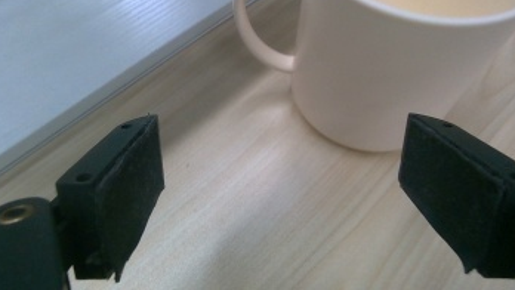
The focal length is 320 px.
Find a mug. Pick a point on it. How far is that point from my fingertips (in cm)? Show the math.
Where the fingertips would meet: at (277, 133), depth ≈ 11.4 cm
Mug: at (419, 0), depth ≈ 16.6 cm
Forward = object depth − fingertip depth = 16.6 − 11.4 = 5.2 cm
Right of the fingertips ≈ 7.9 cm
Down from the fingertips ≈ -6.6 cm
Straight-line distance = √(forward² + right² + down²) = √(5.2² + 7.9² + (-6.6)²) = 11.5 cm
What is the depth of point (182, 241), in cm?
15.0
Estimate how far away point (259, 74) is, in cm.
20.3
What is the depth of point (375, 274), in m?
0.140
